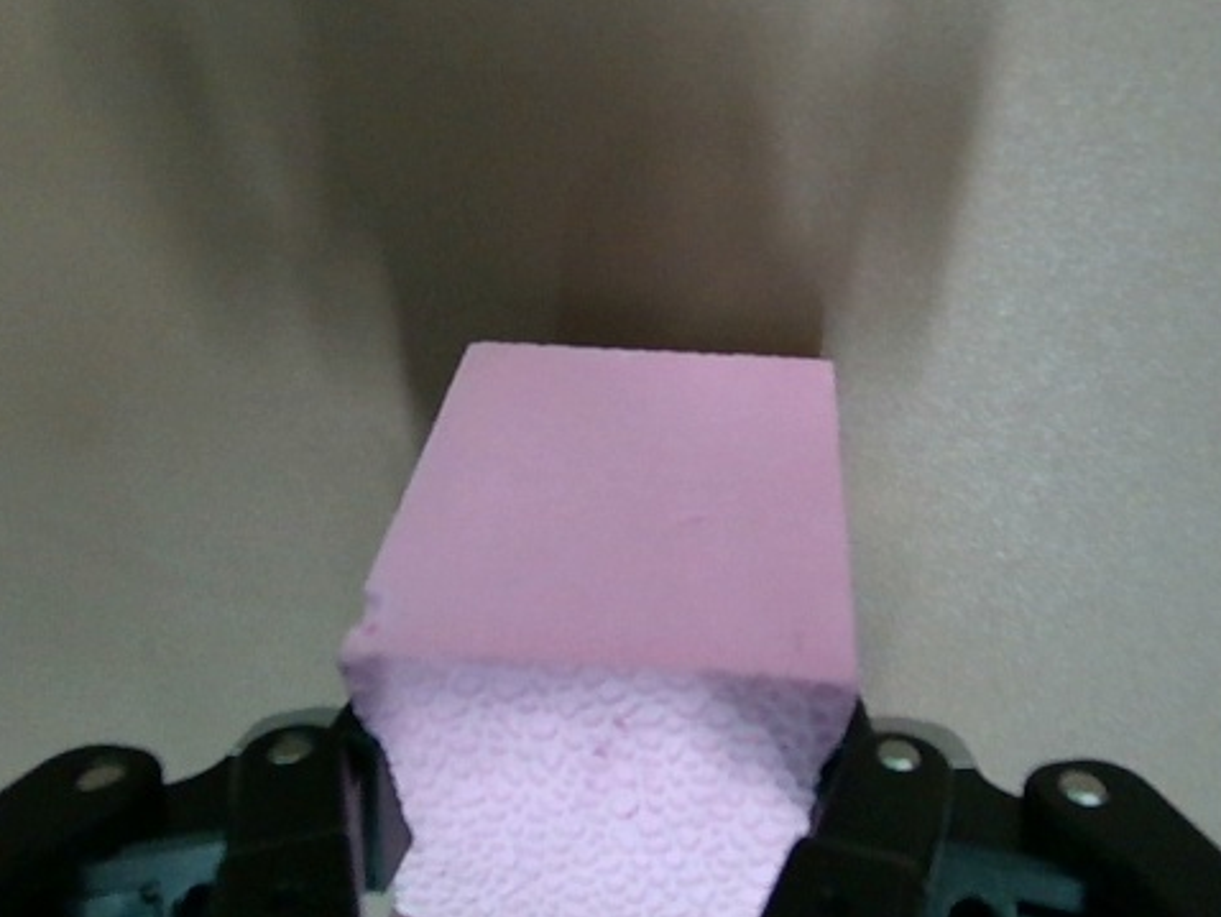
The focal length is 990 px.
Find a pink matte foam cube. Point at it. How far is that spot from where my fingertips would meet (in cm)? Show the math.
Where the fingertips would meet: pixel (622, 694), depth: about 16.4 cm
Pink matte foam cube: pixel (601, 660), depth: about 10.9 cm
Ahead = object depth - fingertip depth = 10.9 - 16.4 = -5.5 cm
Right of the fingertips: about 0.1 cm
Down from the fingertips: about -2.5 cm
Distance = sqrt(ahead^2 + right^2 + down^2) = sqrt((-5.5)^2 + 0.1^2 + (-2.5)^2) = 6.0 cm
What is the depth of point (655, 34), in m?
0.146
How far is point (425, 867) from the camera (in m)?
0.127
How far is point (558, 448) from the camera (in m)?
0.138
